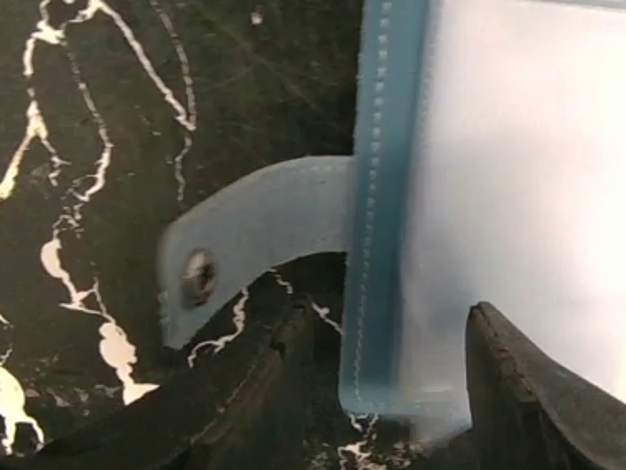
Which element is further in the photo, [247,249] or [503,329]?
[247,249]

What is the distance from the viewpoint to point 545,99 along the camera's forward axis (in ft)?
0.424

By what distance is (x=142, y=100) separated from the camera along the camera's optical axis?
0.492ft

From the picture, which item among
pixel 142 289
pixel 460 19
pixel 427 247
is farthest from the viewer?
pixel 142 289

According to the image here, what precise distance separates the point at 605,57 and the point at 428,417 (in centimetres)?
9.4

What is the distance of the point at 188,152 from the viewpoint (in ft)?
0.504

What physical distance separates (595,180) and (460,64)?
0.035m

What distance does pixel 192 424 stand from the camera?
0.085m

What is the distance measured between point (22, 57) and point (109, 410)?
8.9 cm

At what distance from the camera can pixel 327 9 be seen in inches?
5.35

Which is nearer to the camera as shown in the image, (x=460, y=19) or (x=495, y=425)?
(x=495, y=425)

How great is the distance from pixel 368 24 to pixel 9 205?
0.089 m

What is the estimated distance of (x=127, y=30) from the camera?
14.4 cm

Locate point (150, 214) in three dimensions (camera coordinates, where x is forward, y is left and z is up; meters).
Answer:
(0.161, 0.035, 0.005)

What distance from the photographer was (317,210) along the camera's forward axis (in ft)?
0.497

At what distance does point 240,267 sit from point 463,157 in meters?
0.051

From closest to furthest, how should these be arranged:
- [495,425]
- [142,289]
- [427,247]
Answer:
[495,425] < [427,247] < [142,289]

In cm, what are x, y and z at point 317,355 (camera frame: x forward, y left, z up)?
(17.2, -0.1, -2.9)

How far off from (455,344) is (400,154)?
0.046 metres

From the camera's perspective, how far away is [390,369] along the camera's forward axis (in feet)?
0.543

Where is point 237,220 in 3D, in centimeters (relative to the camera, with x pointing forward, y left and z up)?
(14.9, 1.5, 0.3)

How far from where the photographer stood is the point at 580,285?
14.5cm

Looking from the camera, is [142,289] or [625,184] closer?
[625,184]
